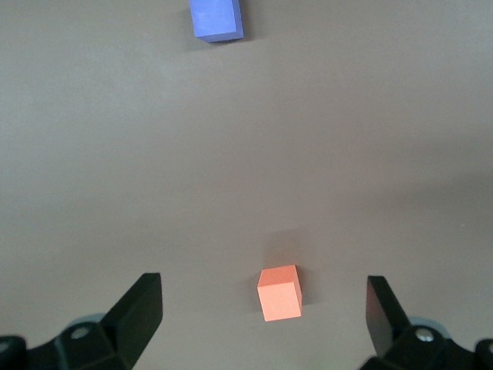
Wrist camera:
[request] Reading the image line by line, starting at the top like a page of text, which of the blue block located at (214, 7) or the cube located at (279, 284) comes later?
[reply] the cube
[request] Suppose the image is mirrored top-to-bottom; is the blue block located at (214, 7) then positioned lower in it than the cube located at (279, 284)?
[reply] yes
